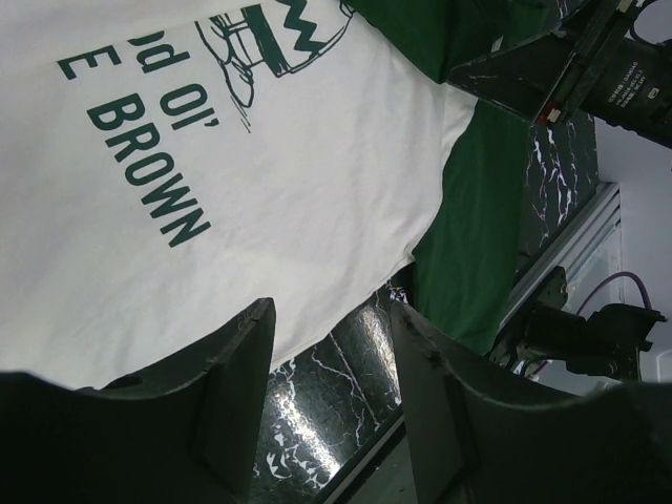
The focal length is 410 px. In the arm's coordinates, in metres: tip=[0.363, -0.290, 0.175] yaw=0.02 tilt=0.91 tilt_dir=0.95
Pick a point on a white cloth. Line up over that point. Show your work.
White cloth: at (313, 154)
Going straight down, the gripper lands at: (190, 250)
Error right in the picture ≈ 0.096 m
Error up in the picture ≈ 0.066 m
Picture right, in the arm's axes = (cos(yaw), sin(yaw)) = (cos(0.02), sin(0.02)) = (1.000, 0.020)
Picture up, in the arm's axes = (-sin(yaw), cos(yaw)) = (-0.020, 1.000)
Move = error right × picture right + error up × picture up = 0.096 × (1.000, 0.020) + 0.066 × (-0.020, 1.000) = (0.095, 0.068) m
New position = tip + move = (0.363, -0.290) + (0.095, 0.068) = (0.458, -0.222) m
Length of the move = √(0.095² + 0.068²) = 0.117 m
Lined up to begin with (within 0.02 m)? 0.117 ≥ 0.02, so no
